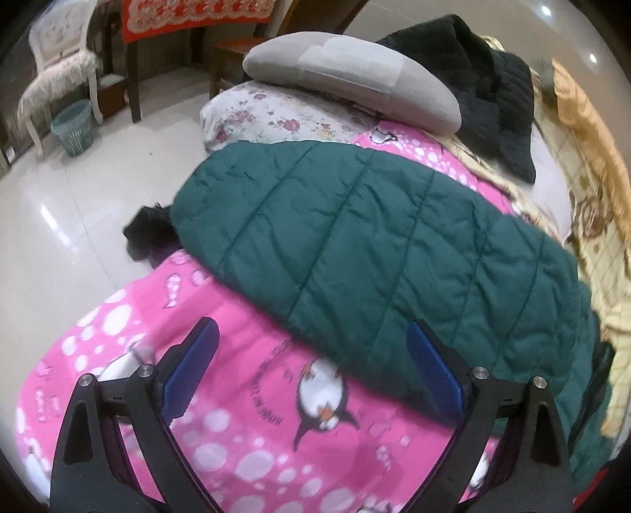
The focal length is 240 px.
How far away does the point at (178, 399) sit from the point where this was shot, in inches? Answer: about 2.6 in
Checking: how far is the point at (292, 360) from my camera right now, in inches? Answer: about 5.1 in
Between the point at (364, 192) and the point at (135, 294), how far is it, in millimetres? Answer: about 162 mm
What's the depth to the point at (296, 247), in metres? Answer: about 0.133 m
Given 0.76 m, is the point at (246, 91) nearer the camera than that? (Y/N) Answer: Y
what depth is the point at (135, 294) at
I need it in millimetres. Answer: about 122 mm
